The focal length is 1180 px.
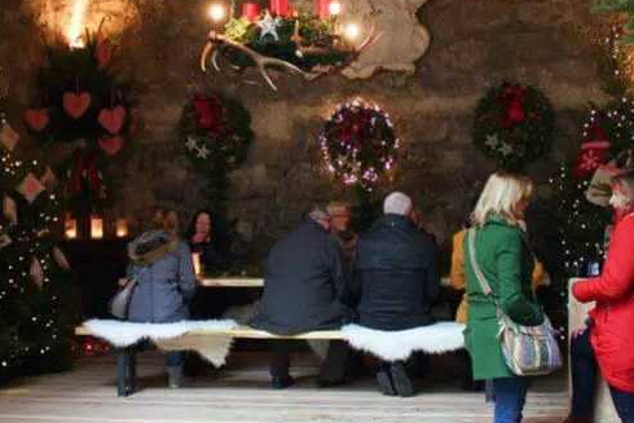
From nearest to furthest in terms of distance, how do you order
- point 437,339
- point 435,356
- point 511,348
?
point 511,348 → point 437,339 → point 435,356

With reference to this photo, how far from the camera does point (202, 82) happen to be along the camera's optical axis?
9415 mm

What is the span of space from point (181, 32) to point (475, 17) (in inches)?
92.6

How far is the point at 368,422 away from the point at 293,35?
198cm

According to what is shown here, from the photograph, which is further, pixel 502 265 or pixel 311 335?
pixel 311 335

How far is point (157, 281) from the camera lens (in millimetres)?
6794

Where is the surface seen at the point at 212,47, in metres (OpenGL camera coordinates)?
(-0.56, 0.89, -6.34)

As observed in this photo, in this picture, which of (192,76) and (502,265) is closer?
(502,265)

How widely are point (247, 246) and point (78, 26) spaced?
2196 mm

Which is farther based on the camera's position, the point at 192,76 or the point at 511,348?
the point at 192,76

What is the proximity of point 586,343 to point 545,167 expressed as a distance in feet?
11.6

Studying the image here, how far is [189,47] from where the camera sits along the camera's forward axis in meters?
9.43

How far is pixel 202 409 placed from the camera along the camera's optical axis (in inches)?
248

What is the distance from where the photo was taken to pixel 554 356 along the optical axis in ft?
16.0

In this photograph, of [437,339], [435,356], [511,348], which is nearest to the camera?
[511,348]

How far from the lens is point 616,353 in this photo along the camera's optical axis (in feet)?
15.9

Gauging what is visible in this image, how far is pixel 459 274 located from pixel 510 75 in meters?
2.85

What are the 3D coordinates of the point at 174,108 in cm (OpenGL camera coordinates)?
(-115, 83, -945)

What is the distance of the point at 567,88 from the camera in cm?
893

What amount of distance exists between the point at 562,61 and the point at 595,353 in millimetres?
4216

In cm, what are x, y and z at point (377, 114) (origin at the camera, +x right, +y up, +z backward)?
(46, 75, -903)

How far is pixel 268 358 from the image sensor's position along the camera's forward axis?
8.47 meters

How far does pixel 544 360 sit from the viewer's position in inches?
191
